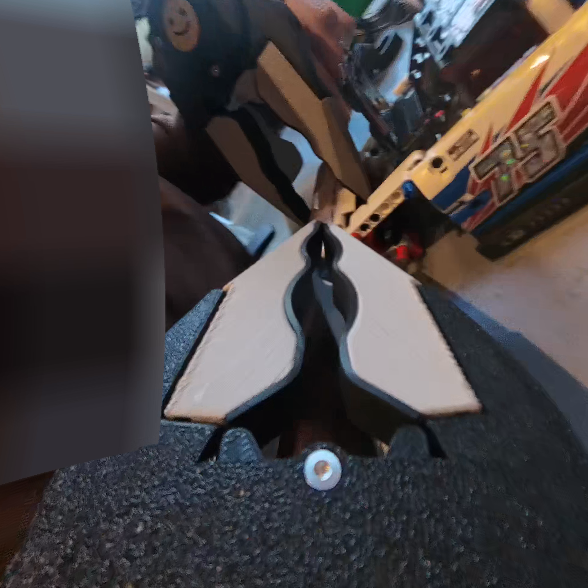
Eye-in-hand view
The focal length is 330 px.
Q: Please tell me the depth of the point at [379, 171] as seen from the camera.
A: 18.3 centimetres.
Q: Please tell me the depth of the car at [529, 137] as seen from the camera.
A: 10.7 centimetres.
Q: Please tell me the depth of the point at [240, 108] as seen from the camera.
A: 20.3 centimetres.
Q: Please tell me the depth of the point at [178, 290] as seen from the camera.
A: 31.8 centimetres.
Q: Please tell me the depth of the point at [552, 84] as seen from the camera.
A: 9.5 centimetres.
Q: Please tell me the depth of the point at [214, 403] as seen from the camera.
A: 7.0 centimetres.
